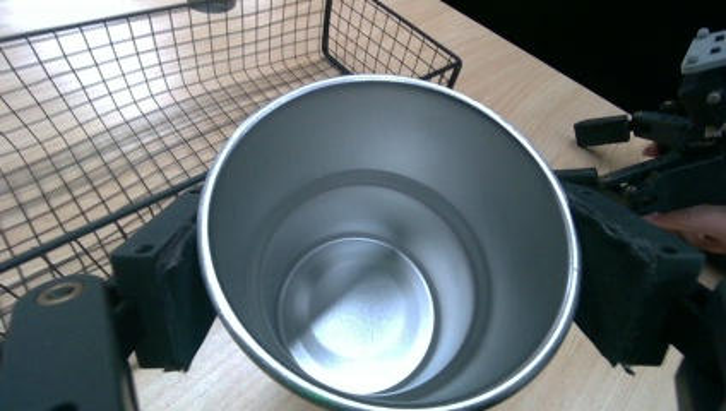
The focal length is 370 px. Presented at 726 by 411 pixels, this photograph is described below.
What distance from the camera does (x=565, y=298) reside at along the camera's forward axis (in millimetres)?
72

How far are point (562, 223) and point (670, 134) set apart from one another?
10.80 inches

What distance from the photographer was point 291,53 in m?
0.361

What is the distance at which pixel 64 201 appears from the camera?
0.767 ft

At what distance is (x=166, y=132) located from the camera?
27.9 centimetres

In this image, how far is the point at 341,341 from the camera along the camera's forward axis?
0.110 m

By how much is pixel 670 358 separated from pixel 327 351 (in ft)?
0.806

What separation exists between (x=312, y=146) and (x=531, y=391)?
0.196m

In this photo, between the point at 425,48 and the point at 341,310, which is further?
the point at 425,48

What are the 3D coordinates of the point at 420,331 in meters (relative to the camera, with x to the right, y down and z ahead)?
(0.017, 0.038, 0.112)

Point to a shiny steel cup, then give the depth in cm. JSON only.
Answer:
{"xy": [377, 257], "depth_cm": 12.4}

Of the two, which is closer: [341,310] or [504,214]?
[504,214]

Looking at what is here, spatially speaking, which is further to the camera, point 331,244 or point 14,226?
point 14,226

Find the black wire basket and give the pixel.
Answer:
(110, 110)

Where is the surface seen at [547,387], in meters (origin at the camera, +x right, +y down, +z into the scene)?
(0.105, 0.104, 0.210)

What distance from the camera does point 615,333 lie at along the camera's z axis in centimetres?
7.4

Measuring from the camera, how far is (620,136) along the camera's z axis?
31.5 centimetres

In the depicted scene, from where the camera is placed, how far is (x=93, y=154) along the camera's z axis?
257 mm
